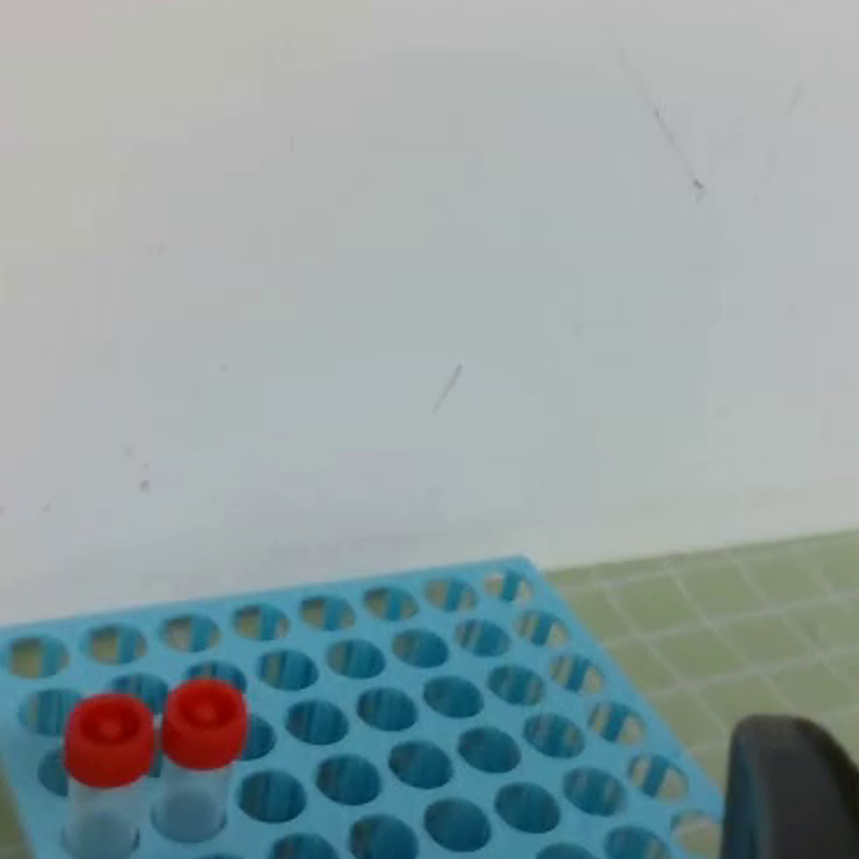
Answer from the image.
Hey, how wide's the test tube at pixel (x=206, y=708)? 0.9 inches
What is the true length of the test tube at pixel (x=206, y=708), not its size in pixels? 2.5 inches
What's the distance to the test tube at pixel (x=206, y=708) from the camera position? 19.4 inches
